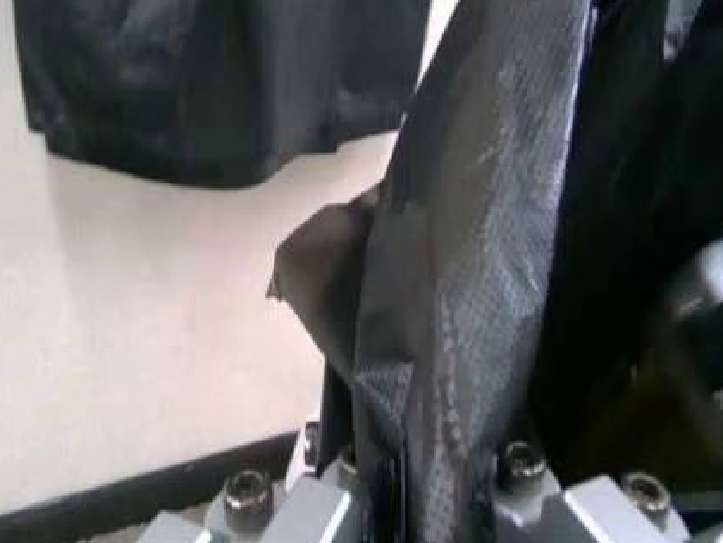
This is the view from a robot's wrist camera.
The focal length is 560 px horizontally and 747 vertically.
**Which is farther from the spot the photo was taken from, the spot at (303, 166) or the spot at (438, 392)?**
In terms of distance to the camera, between the spot at (303, 166) and the spot at (438, 392) the larger belongs to the spot at (303, 166).

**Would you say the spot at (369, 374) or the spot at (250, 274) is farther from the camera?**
Depth comparison of the spot at (369, 374) and the spot at (250, 274): the farther is the spot at (250, 274).

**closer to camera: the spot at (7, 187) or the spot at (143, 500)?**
Comparing the spot at (7, 187) and the spot at (143, 500), the smaller distance from the camera belongs to the spot at (7, 187).

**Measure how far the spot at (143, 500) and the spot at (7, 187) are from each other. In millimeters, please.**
Measured point to point, the spot at (143, 500) and the spot at (7, 187) are 291 millimeters apart.

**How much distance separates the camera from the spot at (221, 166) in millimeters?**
The spot at (221, 166) sits 325 millimeters from the camera.

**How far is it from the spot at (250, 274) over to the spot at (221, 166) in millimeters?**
A string stretched from the spot at (250, 274) to the spot at (221, 166) would measure 185 millimeters.

